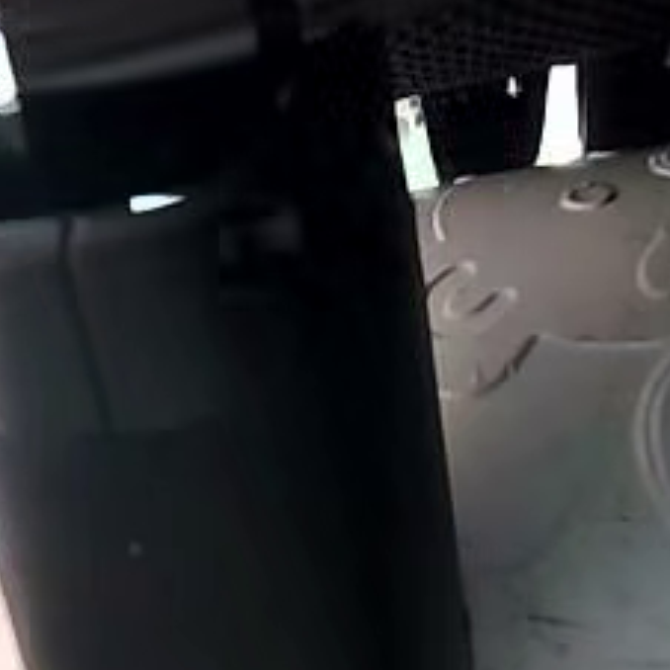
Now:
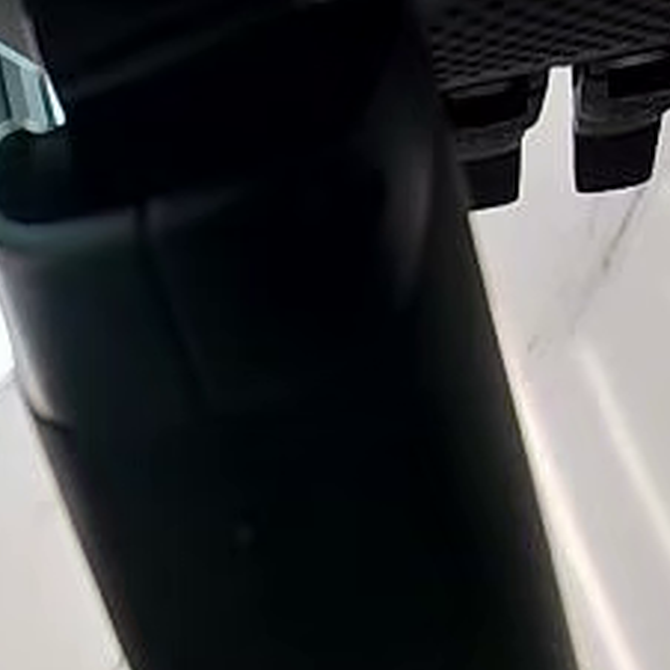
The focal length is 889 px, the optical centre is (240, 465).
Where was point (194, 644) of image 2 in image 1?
on the gripper
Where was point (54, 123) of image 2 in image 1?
on the gripper
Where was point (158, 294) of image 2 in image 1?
on the gripper
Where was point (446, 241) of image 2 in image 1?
on the gripper
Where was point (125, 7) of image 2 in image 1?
on the gripper
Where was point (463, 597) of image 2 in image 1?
on the gripper
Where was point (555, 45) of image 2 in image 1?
on the gripper
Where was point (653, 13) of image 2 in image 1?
on the gripper
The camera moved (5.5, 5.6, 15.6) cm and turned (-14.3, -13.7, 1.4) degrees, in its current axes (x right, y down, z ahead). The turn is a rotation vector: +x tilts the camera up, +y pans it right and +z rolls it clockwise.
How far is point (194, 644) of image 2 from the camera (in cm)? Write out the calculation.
In image 1: it moves with the camera, so can't triangulate
Depth ≈ 5.5 cm
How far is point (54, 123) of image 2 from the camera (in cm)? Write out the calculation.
In image 1: it moves with the camera, so can't triangulate
Depth ≈ 5.1 cm
